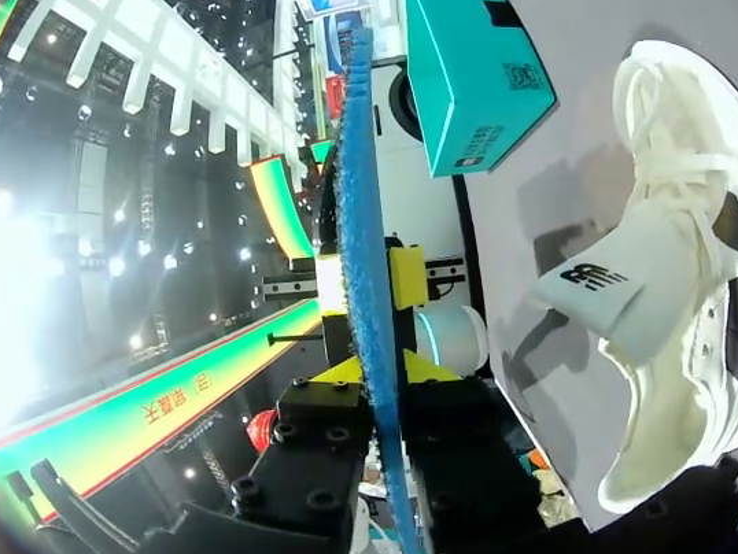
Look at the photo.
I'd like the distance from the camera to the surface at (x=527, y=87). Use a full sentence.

Seen from the camera, the surface at (x=527, y=87) lies at a depth of 0.254 meters.

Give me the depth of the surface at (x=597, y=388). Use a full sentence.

The camera is separated from the surface at (x=597, y=388) by 0.271 meters.

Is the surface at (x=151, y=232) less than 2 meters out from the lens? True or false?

False.

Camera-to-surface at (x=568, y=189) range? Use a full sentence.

The surface at (x=568, y=189) has a depth from the camera of 0.294 meters.

